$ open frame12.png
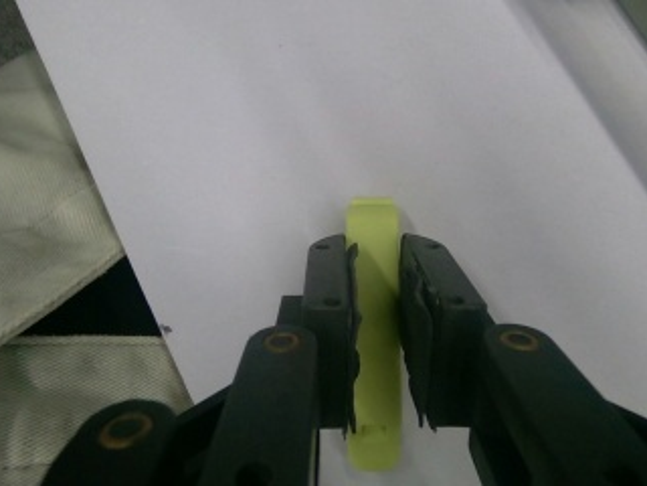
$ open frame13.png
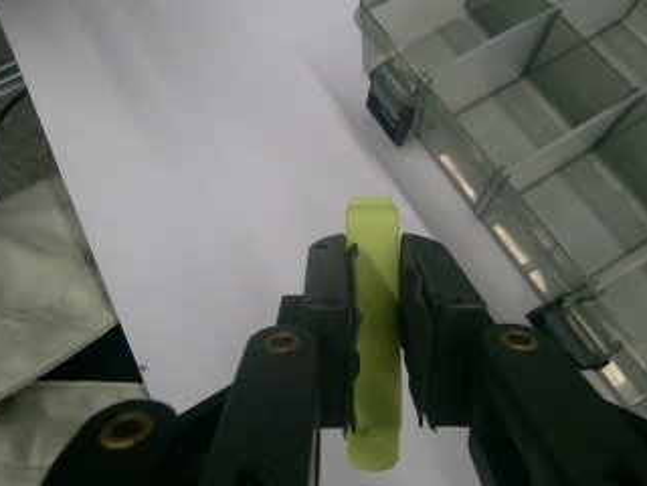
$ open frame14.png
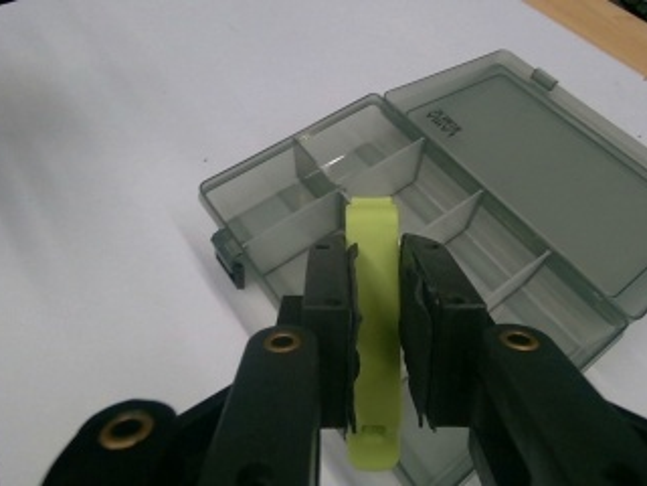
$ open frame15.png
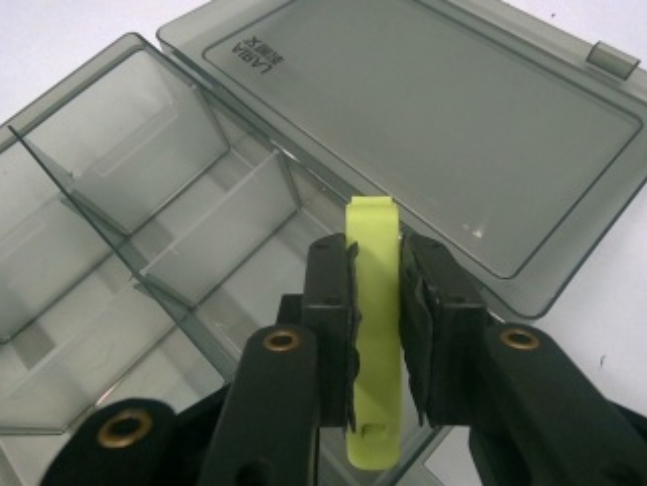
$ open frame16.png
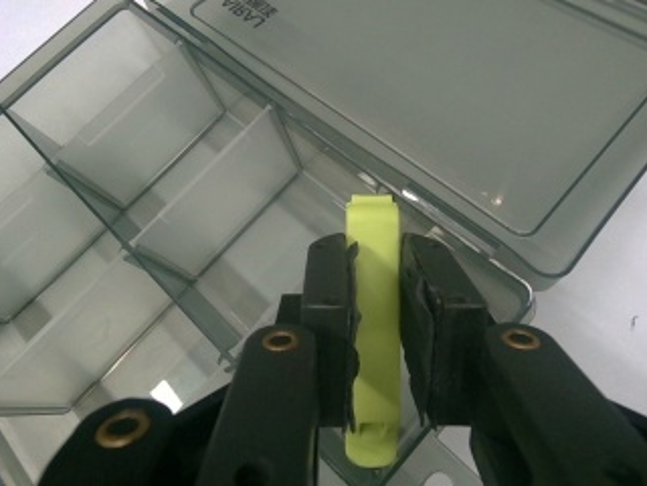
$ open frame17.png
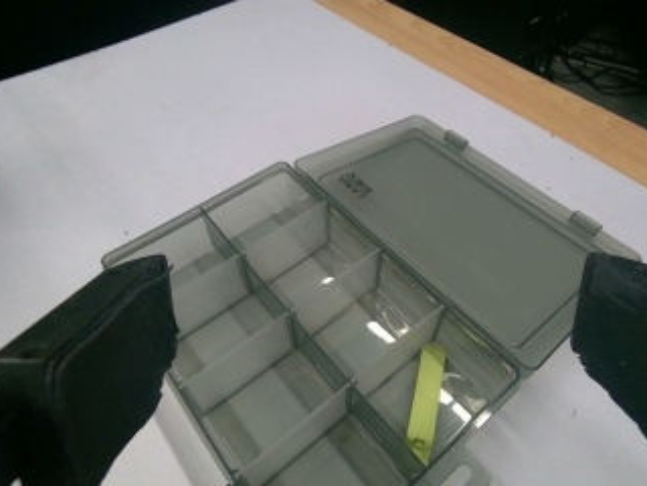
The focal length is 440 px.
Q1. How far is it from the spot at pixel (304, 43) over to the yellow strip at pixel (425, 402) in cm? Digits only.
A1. 39.8

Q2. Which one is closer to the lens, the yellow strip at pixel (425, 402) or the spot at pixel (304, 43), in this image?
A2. yellow strip at pixel (425, 402)

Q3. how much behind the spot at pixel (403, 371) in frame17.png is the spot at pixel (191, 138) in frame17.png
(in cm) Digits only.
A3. 13.7

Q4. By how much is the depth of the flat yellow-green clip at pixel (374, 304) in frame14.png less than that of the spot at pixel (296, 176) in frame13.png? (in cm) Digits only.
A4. 11.4

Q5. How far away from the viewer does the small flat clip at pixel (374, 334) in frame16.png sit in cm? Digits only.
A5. 9.0

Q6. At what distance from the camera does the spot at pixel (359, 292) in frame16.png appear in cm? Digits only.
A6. 9.1

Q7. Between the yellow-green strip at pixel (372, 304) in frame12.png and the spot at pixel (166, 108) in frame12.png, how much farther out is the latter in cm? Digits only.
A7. 4.0

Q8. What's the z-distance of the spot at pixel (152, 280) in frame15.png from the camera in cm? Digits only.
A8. 14.6

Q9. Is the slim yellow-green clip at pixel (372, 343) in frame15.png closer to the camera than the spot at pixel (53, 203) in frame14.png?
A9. yes

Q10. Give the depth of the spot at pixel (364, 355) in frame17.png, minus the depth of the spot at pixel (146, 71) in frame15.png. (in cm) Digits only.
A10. 5.7

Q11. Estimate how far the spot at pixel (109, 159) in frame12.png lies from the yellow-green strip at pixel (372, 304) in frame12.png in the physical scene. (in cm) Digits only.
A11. 9.1

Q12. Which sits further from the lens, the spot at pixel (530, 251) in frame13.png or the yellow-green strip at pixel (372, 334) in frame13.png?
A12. spot at pixel (530, 251) in frame13.png

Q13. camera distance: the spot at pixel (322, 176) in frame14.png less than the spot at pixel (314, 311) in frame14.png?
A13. no

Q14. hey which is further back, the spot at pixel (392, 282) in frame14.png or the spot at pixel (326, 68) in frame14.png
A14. spot at pixel (326, 68) in frame14.png

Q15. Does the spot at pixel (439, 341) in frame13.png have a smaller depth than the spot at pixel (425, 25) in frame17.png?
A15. yes

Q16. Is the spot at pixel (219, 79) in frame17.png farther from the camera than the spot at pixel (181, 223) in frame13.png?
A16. yes

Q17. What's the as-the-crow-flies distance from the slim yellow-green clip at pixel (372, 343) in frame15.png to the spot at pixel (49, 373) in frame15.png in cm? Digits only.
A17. 10.9

